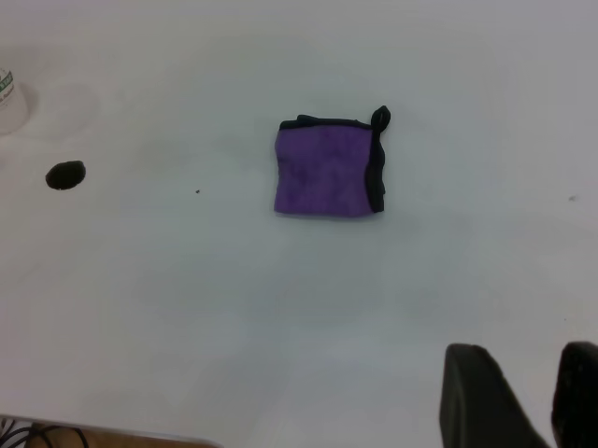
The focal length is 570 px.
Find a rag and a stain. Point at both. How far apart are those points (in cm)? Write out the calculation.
Rag: at (326, 169), depth ≈ 58.2 cm
Stain: at (66, 175), depth ≈ 62.3 cm
Difference across the image ≈ 28.0 cm
Depth difference = 62.3 - 58.2 = 4.1 cm
Total distance = √(difference across the image² + depth difference²) = √(28.0² + 4.1²) = 28.3 cm
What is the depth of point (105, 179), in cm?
61.5
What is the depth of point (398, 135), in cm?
60.9
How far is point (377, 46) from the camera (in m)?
0.684
